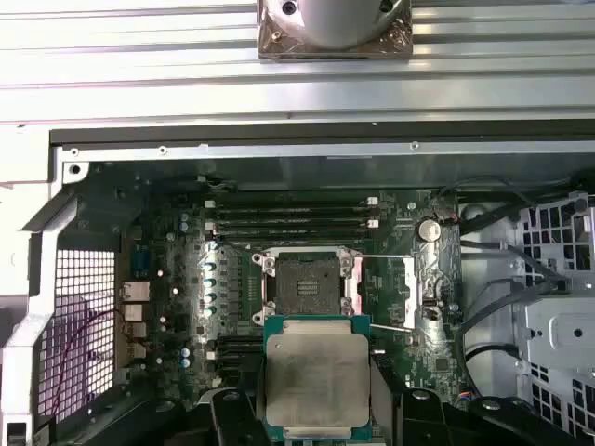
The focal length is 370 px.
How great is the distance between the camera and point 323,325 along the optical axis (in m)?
0.164

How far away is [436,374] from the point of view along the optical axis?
0.334 meters

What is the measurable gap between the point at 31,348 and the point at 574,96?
19.60 inches

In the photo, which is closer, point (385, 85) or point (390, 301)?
point (390, 301)

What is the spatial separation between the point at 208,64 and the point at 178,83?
0.122 ft

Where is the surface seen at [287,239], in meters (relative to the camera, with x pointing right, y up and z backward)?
(-0.007, -0.011, -0.346)

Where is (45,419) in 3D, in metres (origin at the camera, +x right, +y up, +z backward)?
(-0.145, -0.111, -0.211)

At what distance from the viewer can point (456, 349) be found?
32.7 cm

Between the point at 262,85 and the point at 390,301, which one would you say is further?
the point at 262,85

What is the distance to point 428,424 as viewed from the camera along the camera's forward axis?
0.097 m

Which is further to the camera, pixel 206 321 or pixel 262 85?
pixel 262 85

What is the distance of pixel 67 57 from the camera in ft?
1.269

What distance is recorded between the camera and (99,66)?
0.387m

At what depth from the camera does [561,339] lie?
0.838ft

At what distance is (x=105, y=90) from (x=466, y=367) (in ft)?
1.470

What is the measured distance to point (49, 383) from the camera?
0.730 feet

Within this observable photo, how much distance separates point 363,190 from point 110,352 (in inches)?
10.19

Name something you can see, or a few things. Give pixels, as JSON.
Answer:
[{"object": "cpu cover", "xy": [409, 291]}]
